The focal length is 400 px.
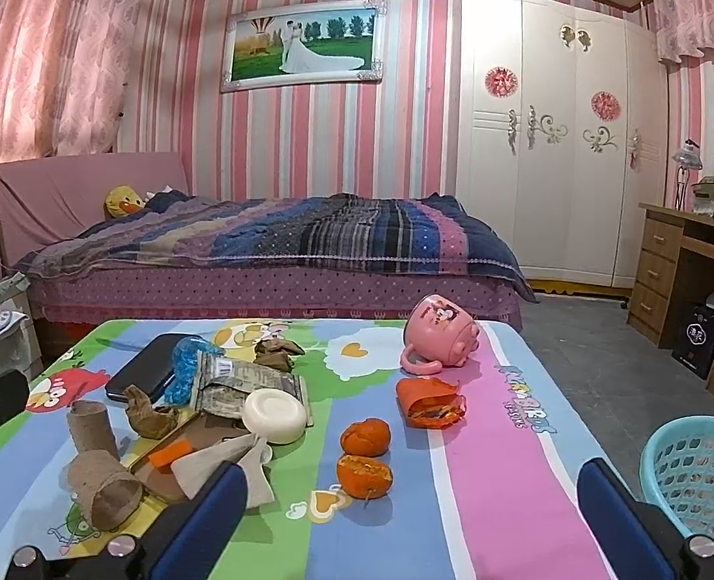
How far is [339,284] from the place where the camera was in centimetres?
125.4

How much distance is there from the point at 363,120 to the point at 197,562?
127.65 inches

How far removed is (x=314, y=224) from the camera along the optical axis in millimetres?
1363

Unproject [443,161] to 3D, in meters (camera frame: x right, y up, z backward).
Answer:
(0.651, 1.032, -3.014)

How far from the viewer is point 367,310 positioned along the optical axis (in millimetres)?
1263

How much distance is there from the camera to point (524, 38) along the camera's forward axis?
2.138 m

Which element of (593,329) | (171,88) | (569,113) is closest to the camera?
(593,329)

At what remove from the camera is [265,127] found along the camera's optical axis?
10.110ft

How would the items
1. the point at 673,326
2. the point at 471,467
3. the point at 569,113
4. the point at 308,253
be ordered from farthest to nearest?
the point at 569,113 → the point at 673,326 → the point at 308,253 → the point at 471,467

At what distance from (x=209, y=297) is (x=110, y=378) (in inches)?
34.80

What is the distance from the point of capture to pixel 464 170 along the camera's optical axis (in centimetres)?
242.8

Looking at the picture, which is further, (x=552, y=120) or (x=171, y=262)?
(x=552, y=120)

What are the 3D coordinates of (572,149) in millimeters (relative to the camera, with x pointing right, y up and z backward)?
(1388, 992, -2295)

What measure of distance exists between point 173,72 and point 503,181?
9.566ft

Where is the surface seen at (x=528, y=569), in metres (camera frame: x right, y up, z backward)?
(0.108, -0.180, -0.196)

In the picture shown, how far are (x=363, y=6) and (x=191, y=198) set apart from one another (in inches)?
82.06

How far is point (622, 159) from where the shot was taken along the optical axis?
2.249 meters

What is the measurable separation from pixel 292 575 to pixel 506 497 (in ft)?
0.565

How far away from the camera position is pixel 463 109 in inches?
91.55

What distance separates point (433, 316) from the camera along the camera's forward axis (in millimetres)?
467

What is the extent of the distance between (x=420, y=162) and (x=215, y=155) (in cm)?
171.7

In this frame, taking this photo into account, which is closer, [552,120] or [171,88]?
[552,120]

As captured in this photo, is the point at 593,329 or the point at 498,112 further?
the point at 498,112
